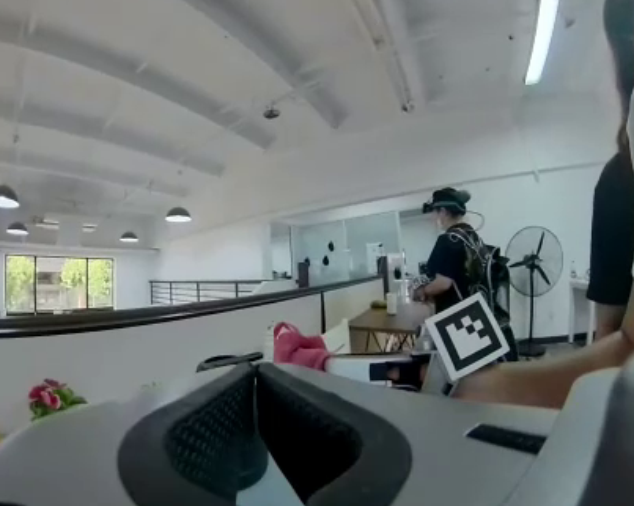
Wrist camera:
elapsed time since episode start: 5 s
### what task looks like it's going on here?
Someone seems to be using a hand-held gripper to handle a pink cloth-like item on a white surface.

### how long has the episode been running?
5 seconds

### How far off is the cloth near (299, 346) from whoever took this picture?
0.30 m

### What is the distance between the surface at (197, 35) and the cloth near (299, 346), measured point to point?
3.12 m

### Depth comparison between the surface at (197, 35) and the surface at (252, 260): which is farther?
The surface at (252, 260)

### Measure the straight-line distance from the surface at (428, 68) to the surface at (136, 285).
6.60 m

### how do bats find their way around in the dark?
Many bats use echolocation, making calls and listening for the echoes.

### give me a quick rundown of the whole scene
It's a bright, white-walled indoor space with a beamed ceiling, hanging lamps and a window at the far left. A person wearing a headset and a backpack stands by a table near a large fan. In the foreground are dark gripper fingers, a pink cloth-like item, a black and white square marker and some pink flowers.

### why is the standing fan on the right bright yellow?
It isn't yellow, it's black.

